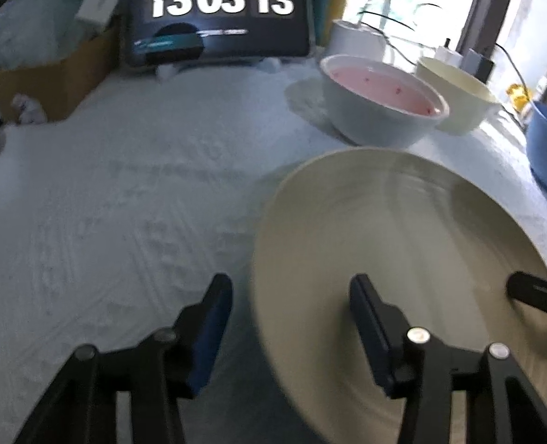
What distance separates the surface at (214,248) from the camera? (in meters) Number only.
0.158
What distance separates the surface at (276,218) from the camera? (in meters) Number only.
0.131
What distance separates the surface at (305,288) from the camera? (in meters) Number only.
0.126
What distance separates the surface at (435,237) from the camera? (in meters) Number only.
0.167
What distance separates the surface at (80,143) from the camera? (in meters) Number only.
0.203
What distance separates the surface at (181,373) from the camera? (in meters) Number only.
0.070
